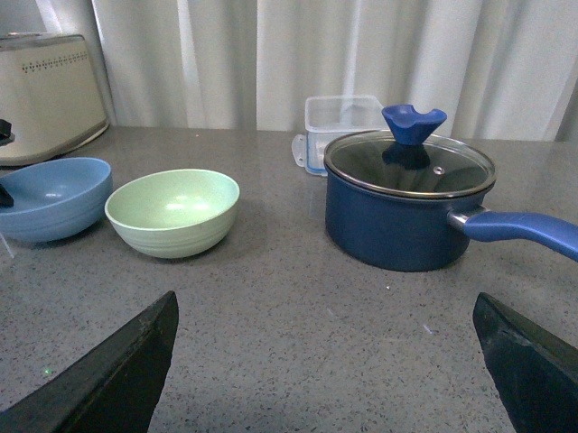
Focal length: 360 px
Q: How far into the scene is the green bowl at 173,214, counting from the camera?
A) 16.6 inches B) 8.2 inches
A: A
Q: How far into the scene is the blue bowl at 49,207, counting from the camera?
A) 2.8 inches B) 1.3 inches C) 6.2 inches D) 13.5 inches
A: D
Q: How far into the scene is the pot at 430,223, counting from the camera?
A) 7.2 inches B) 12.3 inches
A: B
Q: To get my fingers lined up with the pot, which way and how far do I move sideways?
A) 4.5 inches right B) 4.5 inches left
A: A
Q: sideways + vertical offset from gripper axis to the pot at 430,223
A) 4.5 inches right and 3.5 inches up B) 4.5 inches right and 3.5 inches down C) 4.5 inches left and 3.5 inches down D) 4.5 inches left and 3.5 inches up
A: B
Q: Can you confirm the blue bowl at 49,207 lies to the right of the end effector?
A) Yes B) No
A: B
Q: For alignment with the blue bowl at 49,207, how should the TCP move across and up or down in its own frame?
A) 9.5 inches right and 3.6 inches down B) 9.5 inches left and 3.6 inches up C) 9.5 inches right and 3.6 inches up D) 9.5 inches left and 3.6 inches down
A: D
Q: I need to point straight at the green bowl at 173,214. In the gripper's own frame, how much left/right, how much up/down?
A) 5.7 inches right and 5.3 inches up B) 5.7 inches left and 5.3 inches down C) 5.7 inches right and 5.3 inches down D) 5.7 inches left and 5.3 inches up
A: B
